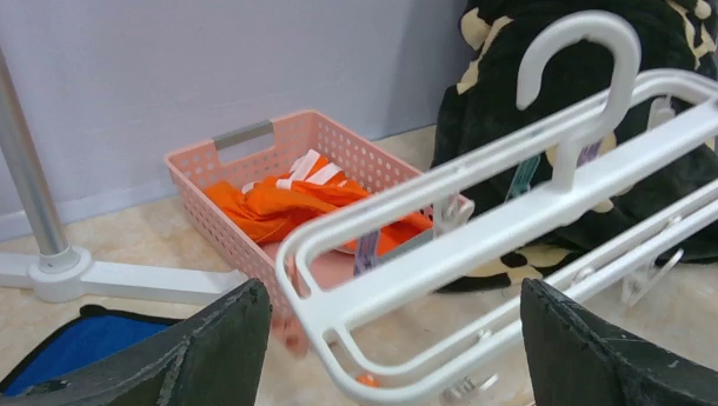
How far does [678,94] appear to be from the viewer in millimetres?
377

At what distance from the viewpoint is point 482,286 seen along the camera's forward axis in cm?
53.7

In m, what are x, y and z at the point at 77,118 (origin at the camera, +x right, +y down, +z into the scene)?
(-0.317, -0.095, 0.599)

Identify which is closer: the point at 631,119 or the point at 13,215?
the point at 631,119

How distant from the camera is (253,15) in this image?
2.107ft

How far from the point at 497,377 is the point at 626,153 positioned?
0.235 meters

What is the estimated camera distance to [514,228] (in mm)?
281

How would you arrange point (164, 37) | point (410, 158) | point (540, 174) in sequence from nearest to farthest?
point (540, 174) → point (164, 37) → point (410, 158)

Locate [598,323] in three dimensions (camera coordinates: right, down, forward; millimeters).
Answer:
(50, 25, 102)

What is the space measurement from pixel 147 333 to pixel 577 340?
0.438 m

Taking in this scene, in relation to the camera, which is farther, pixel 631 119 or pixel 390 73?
pixel 390 73

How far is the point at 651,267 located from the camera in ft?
1.858

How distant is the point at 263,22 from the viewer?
652 millimetres

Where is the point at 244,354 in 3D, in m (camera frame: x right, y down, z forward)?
(-0.028, 0.037, 0.124)

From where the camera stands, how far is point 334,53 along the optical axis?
727mm

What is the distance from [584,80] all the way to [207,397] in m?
0.535

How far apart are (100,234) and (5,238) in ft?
0.353

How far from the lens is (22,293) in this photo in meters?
0.521

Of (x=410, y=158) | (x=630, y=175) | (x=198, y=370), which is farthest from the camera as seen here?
(x=410, y=158)

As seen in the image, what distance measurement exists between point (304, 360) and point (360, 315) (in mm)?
230

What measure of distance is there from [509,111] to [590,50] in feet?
0.343

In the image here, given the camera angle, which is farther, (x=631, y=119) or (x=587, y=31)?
(x=631, y=119)

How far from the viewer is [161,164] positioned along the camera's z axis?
0.678 m
